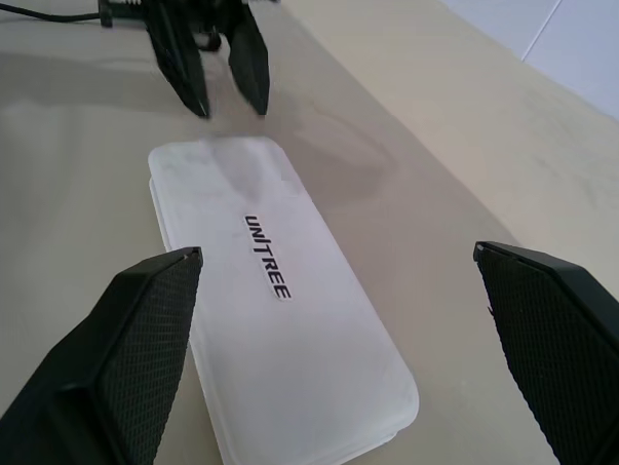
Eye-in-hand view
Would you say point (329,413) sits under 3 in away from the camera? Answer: no
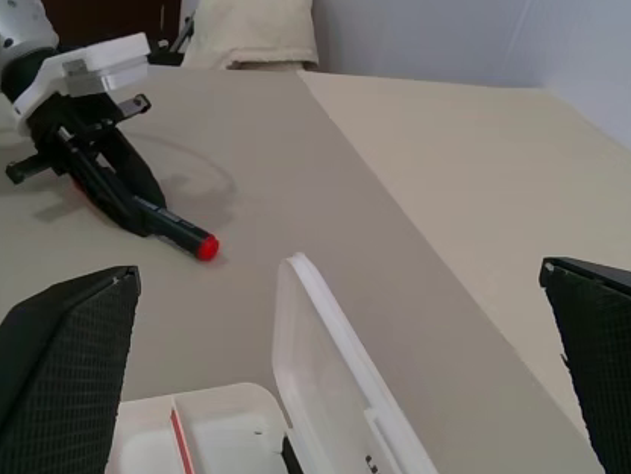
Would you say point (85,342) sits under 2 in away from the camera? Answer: no
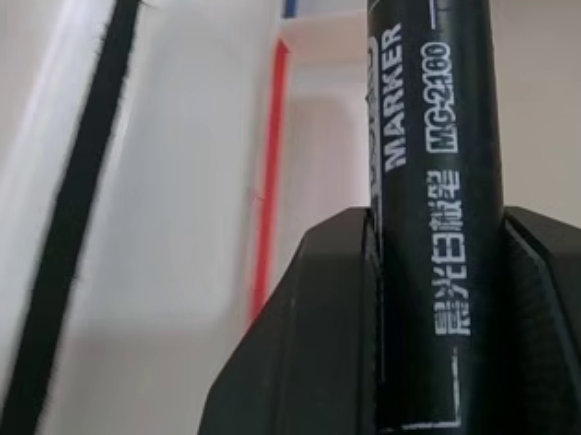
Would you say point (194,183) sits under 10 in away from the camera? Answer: yes
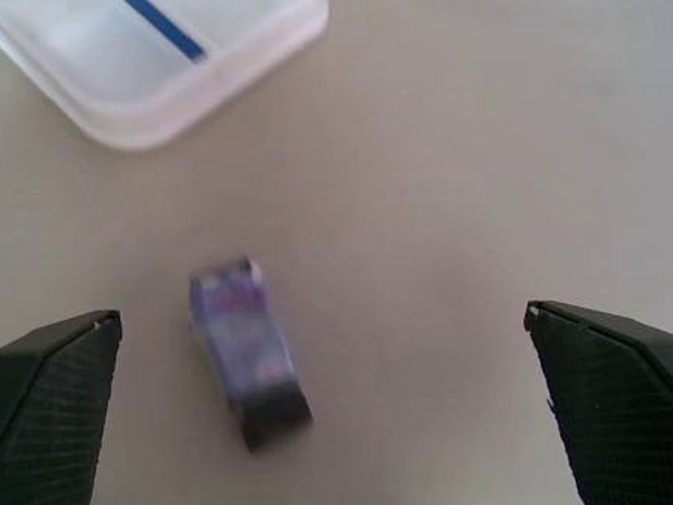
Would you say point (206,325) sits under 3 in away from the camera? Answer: no
